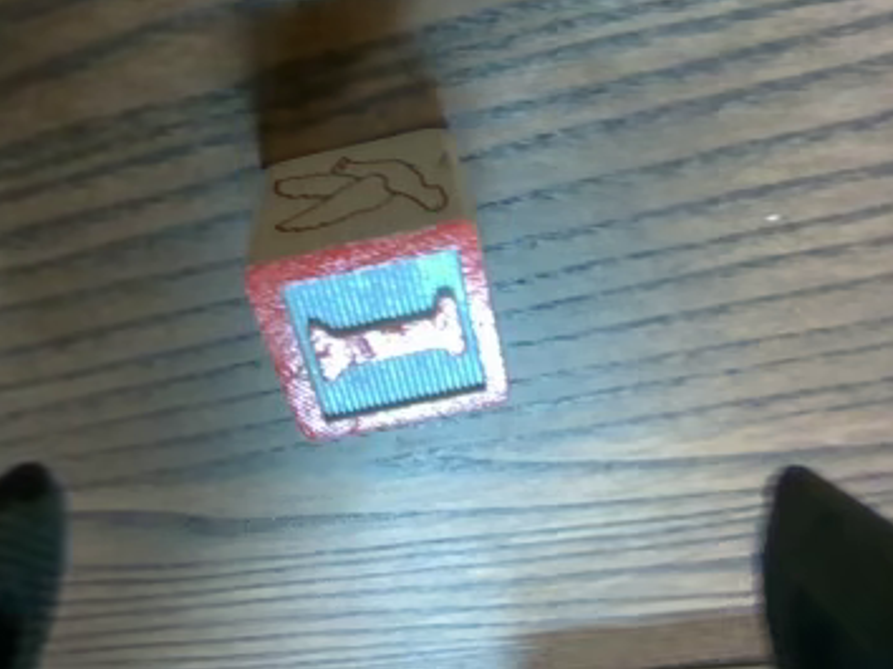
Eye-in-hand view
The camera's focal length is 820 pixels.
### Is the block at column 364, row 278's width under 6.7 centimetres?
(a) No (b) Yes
b

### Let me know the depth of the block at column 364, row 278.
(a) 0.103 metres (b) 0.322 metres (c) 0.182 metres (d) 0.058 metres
a

